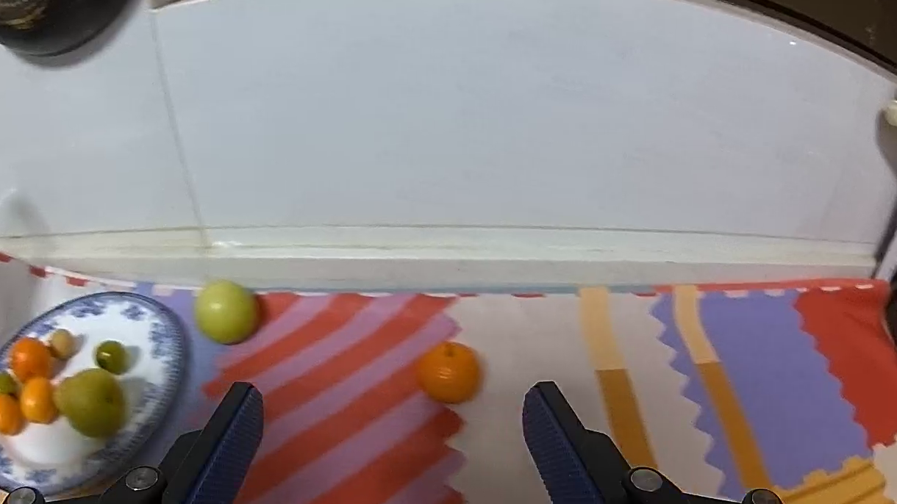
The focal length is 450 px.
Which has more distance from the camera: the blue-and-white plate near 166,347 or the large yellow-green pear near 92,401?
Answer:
The blue-and-white plate.
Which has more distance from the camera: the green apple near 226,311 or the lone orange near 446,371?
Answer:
The green apple.
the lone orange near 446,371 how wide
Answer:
About 0.041 m.
